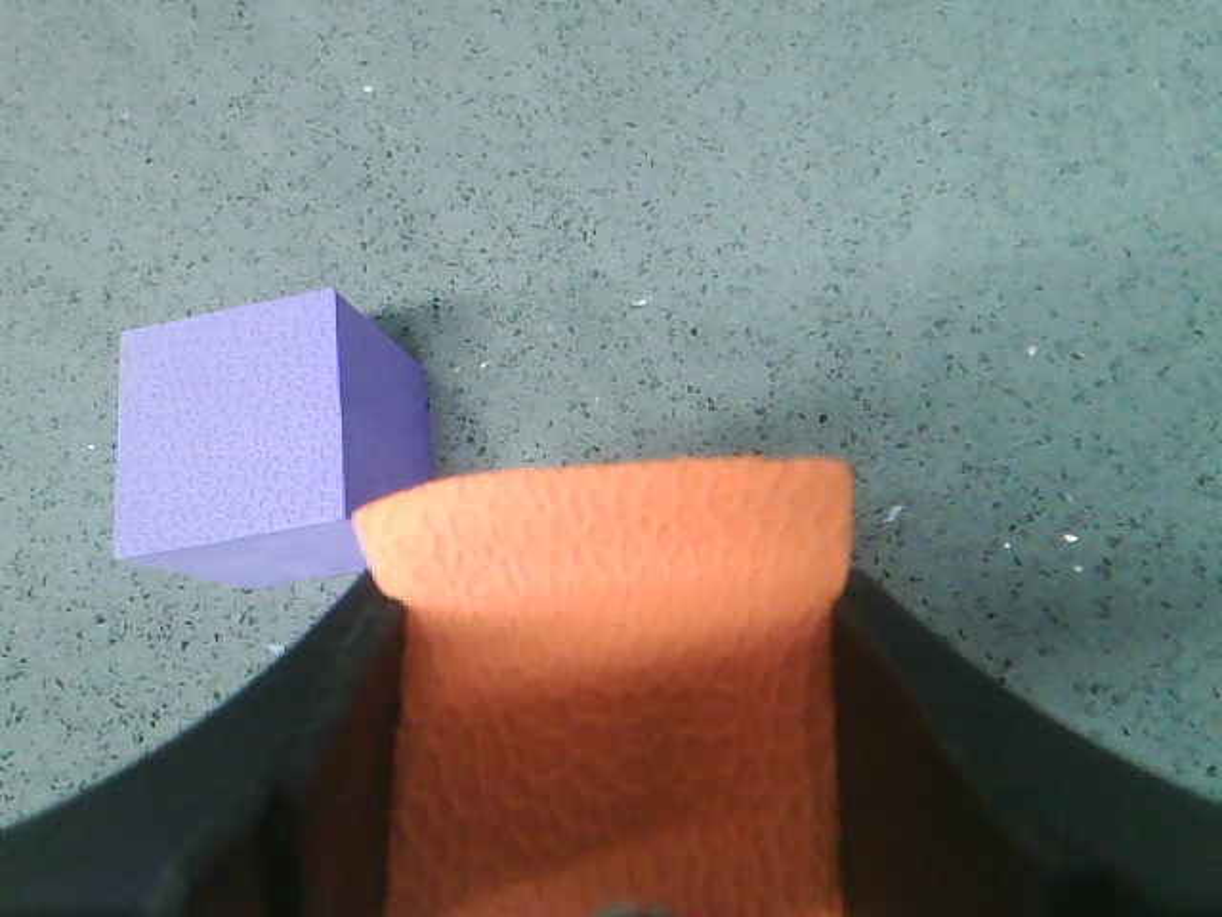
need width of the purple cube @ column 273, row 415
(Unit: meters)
Just about 0.081 m.
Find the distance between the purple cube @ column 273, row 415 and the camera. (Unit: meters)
The purple cube @ column 273, row 415 sits about 0.230 m away.
